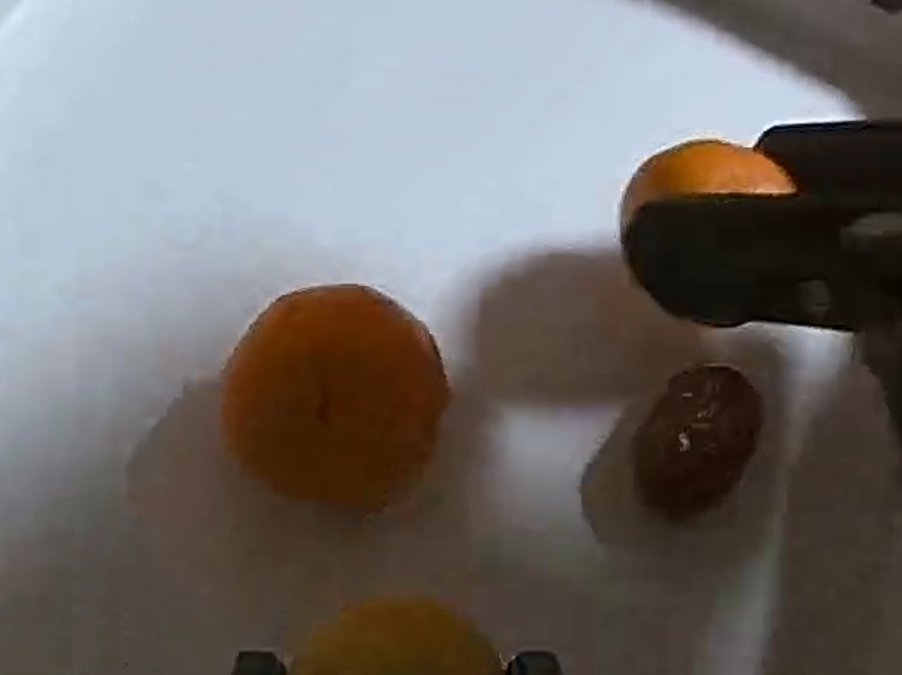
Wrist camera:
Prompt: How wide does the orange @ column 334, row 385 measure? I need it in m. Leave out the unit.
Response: 0.033

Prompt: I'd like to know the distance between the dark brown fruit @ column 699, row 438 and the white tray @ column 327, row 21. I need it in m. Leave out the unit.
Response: 0.120

